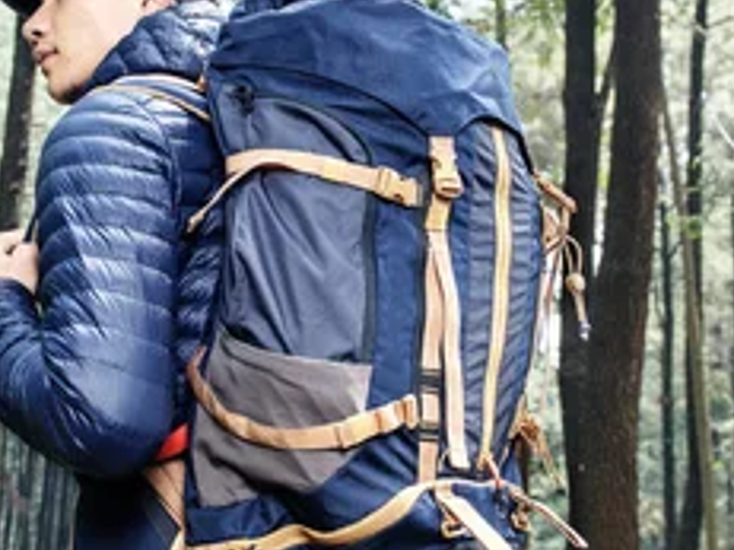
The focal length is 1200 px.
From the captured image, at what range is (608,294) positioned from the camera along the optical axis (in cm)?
601

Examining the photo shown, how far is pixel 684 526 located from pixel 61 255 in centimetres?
1788

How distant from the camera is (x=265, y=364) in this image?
58.2 inches

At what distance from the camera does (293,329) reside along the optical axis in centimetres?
148

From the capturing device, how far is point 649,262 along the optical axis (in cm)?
611

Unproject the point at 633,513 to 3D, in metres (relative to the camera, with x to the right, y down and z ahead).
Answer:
(1.26, 1.13, 5.91)

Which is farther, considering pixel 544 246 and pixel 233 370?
pixel 544 246

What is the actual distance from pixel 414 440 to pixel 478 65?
1.75 ft

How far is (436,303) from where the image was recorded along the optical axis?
5.09ft

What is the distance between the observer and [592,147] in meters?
9.19

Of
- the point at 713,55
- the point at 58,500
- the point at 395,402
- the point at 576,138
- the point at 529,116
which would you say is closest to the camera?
the point at 395,402

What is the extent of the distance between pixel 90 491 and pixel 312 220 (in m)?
0.54

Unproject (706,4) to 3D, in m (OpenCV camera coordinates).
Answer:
(4.43, -3.55, 16.14)

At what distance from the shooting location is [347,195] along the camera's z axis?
1.54 meters

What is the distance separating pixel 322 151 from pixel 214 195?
165 mm

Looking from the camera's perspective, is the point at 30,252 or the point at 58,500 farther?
the point at 58,500

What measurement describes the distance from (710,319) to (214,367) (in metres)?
29.9

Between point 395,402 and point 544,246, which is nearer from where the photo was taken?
point 395,402

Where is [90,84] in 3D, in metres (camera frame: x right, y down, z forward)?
(-0.44, -0.30, 1.85)

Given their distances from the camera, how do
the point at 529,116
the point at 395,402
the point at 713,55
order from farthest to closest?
1. the point at 713,55
2. the point at 529,116
3. the point at 395,402

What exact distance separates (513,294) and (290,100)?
0.40 metres

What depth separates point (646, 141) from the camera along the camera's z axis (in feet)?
19.9

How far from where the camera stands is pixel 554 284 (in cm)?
192
